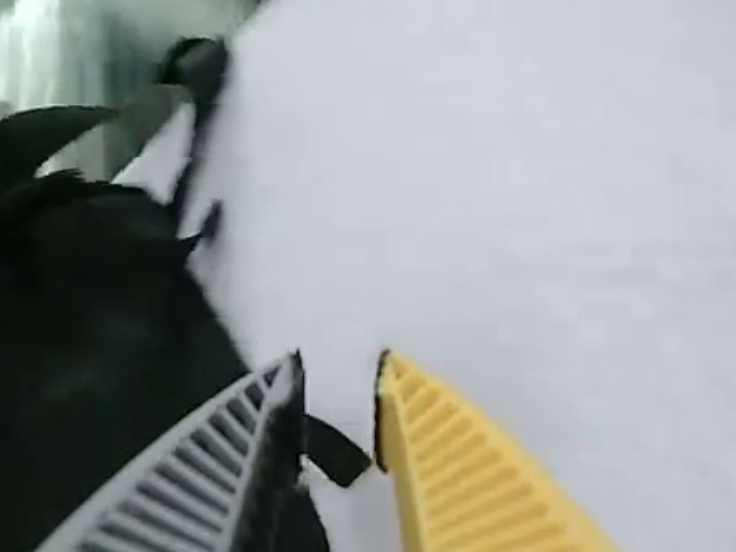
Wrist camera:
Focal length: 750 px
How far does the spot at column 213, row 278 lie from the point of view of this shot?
0.504 meters
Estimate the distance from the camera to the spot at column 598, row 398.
0.280 meters
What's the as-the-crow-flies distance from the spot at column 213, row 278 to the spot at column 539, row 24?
0.269 meters
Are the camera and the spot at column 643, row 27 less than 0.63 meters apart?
Yes
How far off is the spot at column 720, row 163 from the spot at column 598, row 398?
0.094 meters
